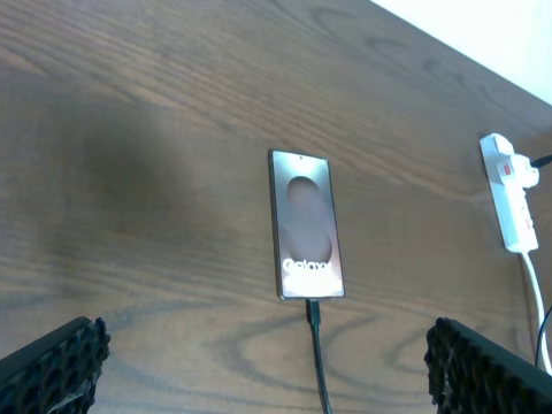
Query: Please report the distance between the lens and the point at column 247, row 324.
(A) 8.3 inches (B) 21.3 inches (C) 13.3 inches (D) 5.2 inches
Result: C
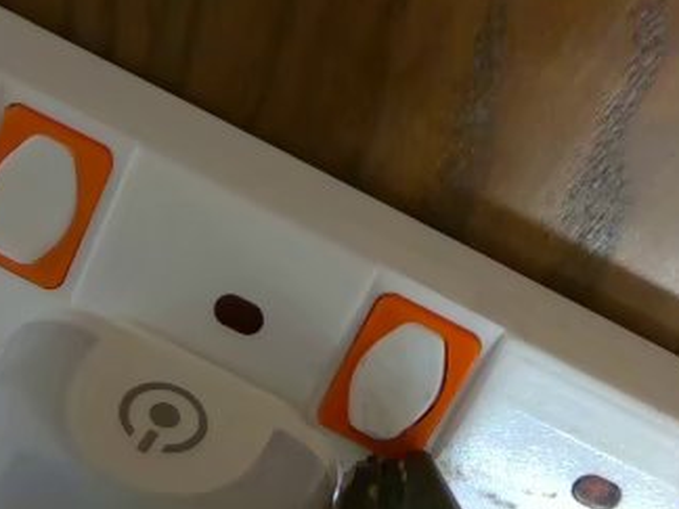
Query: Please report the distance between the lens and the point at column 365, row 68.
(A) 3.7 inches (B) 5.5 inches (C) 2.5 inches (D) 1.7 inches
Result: A
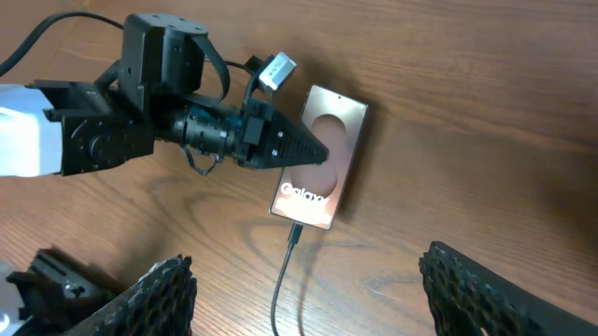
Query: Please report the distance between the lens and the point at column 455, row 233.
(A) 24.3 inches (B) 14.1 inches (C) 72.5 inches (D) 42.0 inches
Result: B
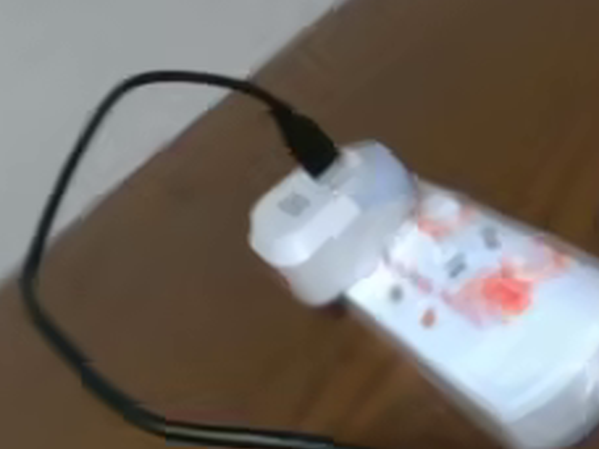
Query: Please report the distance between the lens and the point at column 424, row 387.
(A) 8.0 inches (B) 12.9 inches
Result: B
